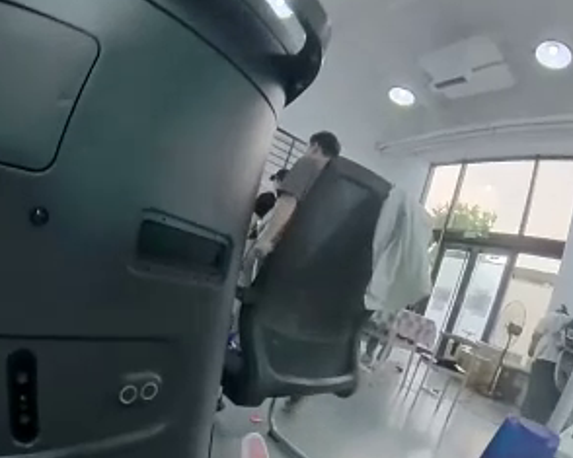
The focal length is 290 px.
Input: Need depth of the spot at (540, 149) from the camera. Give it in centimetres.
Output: 440.0 centimetres.
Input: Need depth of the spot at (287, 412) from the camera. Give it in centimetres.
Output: 137.9 centimetres.
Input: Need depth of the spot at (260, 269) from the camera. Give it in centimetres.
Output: 68.4 centimetres.
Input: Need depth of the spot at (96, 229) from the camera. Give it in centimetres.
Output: 24.8 centimetres.
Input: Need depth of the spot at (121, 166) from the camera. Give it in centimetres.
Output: 26.3 centimetres.
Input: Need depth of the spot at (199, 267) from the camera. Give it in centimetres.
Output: 33.7 centimetres.
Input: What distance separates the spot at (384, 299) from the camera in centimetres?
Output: 65.5 centimetres.
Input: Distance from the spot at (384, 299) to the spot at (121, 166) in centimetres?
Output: 58.5 centimetres.
